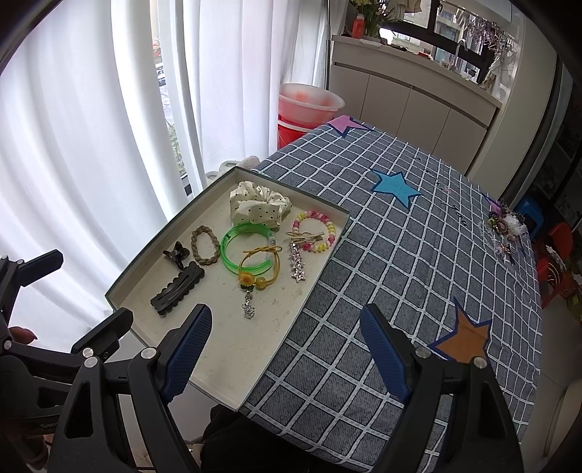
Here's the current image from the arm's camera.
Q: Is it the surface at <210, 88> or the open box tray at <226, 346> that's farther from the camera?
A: The surface at <210, 88>
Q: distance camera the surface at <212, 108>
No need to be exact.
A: 0.70 m
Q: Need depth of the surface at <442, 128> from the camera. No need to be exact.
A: 1.03 m
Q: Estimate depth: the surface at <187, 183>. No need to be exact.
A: 0.84 m
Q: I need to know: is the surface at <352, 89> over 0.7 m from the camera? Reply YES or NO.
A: YES
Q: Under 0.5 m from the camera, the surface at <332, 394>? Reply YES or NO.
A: YES
